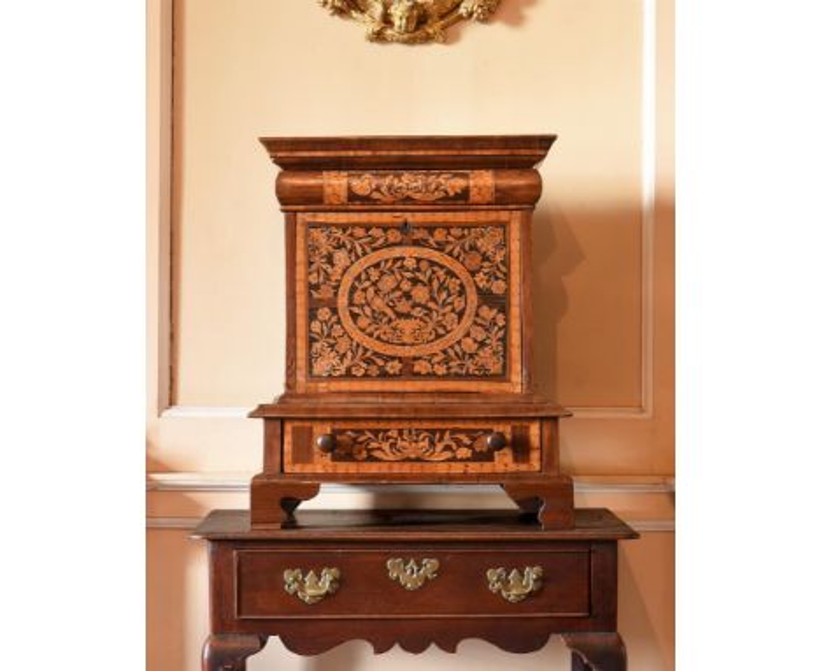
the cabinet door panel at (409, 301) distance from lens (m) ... 2.23
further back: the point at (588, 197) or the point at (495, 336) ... point at (588, 197)
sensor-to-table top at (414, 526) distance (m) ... 2.27
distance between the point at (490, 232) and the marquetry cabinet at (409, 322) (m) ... 0.21
